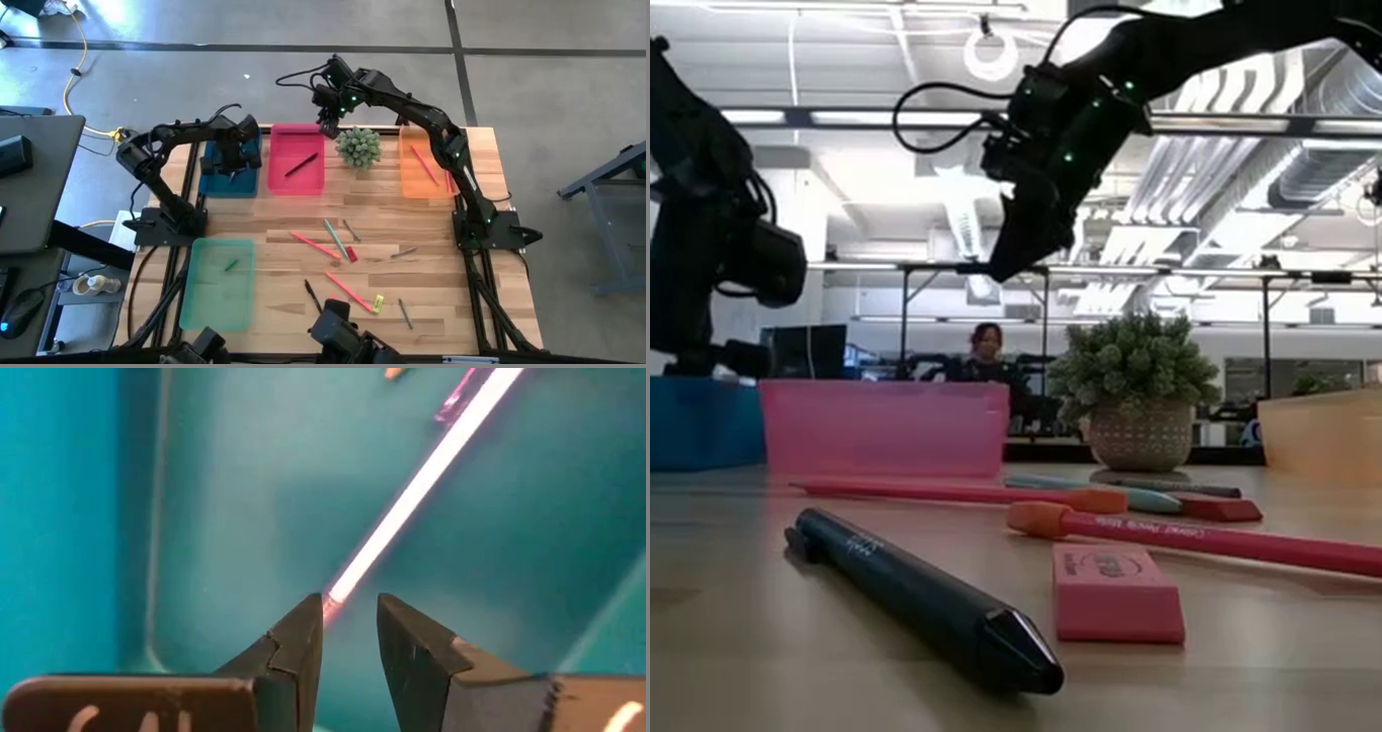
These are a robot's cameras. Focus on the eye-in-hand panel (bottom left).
Checking: how far is the thin stick at (414, 488) from my camera right now, in inches?

4.4 in

I'm aiming for the thin stick at (414, 488): left or right from here?

right

Which direction along the image's vertical axis must the gripper shift to point at the thin stick at (414, 488)?

up

